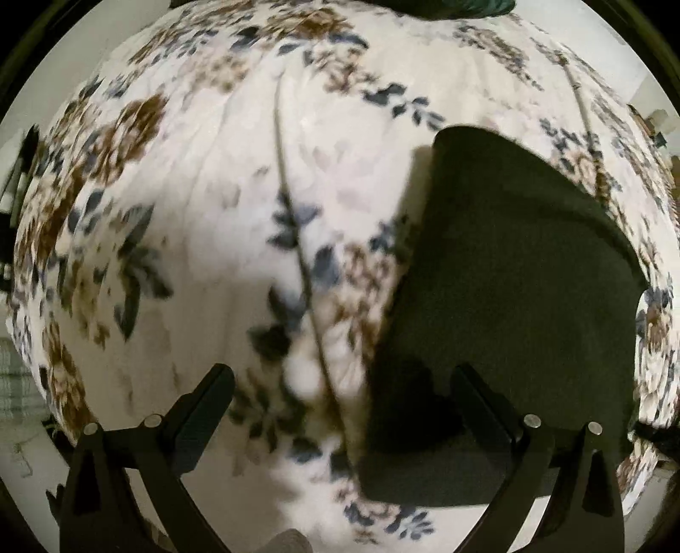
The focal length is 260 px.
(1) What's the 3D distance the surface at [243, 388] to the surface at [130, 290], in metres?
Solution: The surface at [130, 290] lies at a distance from the surface at [243, 388] of about 0.117 m.
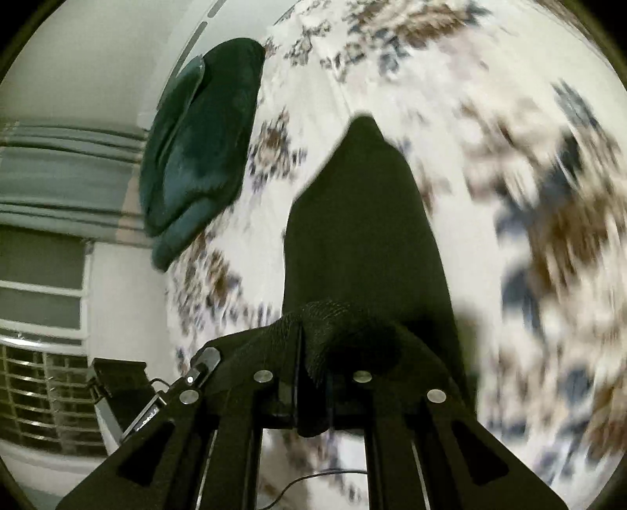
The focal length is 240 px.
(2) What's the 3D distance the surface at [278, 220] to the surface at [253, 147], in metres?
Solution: The surface at [253, 147] lies at a distance from the surface at [278, 220] of about 0.278 m.
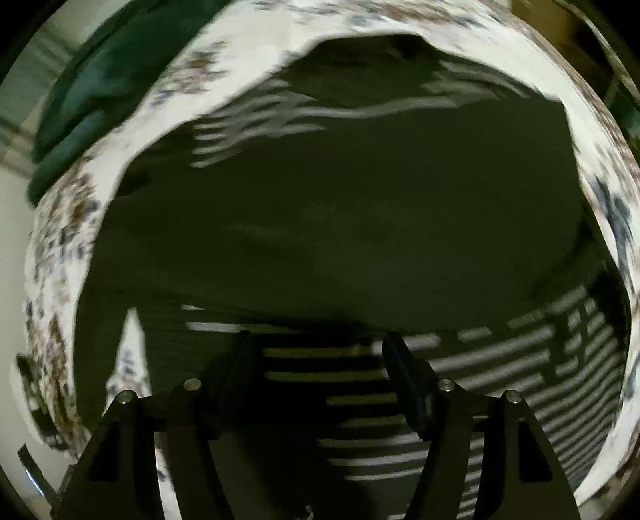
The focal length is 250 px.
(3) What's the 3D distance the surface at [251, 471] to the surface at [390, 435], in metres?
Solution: The surface at [390, 435] lies at a distance from the surface at [251, 471] of about 0.089 m.
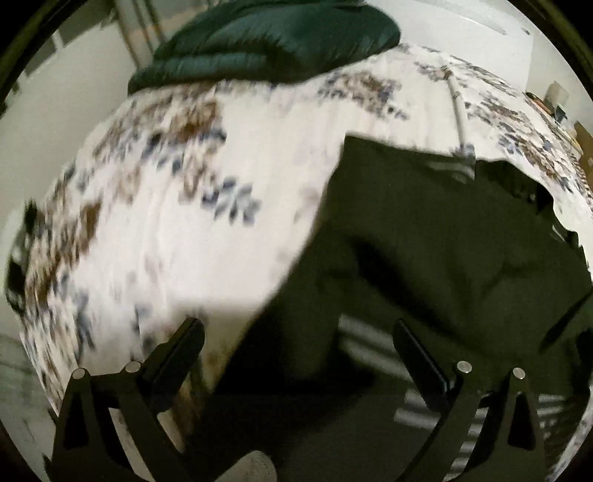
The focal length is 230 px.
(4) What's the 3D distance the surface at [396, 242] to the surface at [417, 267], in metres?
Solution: The surface at [417, 267] lies at a distance from the surface at [396, 242] of about 0.029 m.
